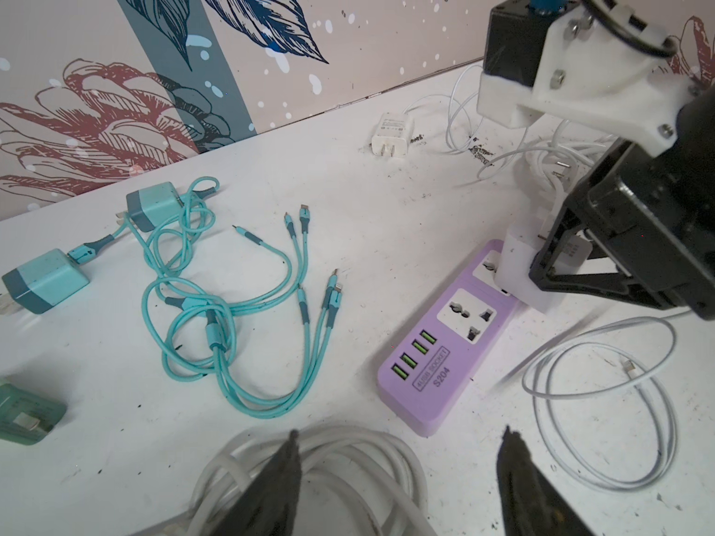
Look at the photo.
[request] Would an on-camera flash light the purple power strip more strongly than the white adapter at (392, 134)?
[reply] yes
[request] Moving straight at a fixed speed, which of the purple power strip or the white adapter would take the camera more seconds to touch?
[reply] the white adapter
